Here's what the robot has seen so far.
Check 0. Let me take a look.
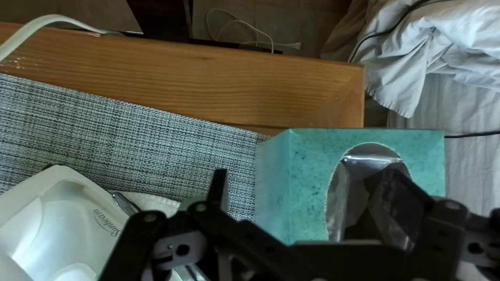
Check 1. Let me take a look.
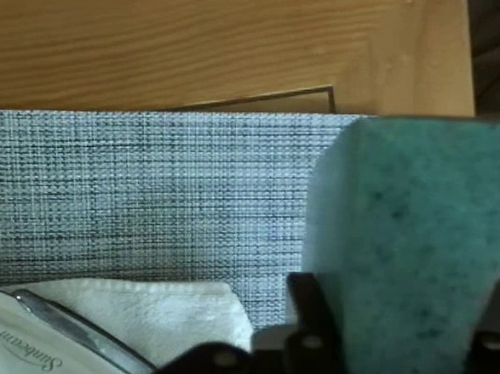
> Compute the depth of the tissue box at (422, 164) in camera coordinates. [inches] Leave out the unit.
5.2
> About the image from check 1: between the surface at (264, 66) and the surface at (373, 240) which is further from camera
surface at (264, 66)
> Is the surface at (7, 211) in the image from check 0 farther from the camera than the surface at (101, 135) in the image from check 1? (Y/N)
N
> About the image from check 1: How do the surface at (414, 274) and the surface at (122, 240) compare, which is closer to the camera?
surface at (414, 274)
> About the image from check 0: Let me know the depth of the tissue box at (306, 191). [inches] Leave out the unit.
6.4
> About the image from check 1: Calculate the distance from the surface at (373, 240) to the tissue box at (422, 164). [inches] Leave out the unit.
0.8
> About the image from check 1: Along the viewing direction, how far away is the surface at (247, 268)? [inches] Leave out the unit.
13.7
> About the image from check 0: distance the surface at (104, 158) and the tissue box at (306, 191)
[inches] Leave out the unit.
8.9
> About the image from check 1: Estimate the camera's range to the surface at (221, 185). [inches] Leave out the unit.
13.4
